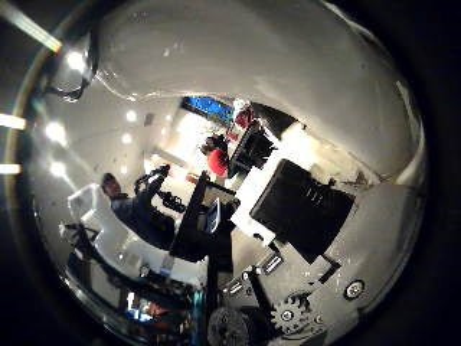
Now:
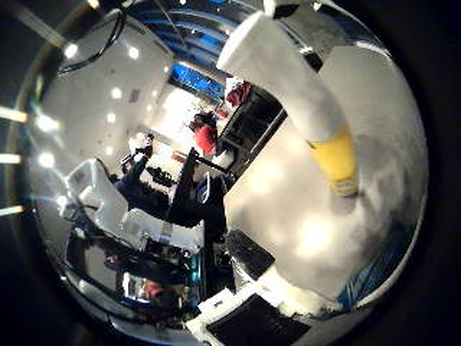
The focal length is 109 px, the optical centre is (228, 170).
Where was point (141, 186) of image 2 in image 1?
[151, 210]
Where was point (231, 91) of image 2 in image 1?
[239, 113]
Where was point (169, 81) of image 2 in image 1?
[182, 105]
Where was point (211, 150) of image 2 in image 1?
[223, 173]
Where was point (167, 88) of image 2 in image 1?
[180, 113]
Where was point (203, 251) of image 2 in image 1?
[206, 288]
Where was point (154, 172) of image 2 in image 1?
[165, 196]
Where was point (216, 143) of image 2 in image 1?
[228, 166]
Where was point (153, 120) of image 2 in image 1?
[167, 143]
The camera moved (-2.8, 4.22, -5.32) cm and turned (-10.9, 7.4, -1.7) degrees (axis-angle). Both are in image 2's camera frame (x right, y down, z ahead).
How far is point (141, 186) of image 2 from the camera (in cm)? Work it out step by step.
Same point in image 1: (151, 210)
Lens distortion: too large to triangulate
Depth by eye ≈ 82.3 cm
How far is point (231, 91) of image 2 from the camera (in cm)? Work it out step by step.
Same point in image 1: (239, 113)
Lens distortion: too large to triangulate
Depth by eye ≈ 111.3 cm
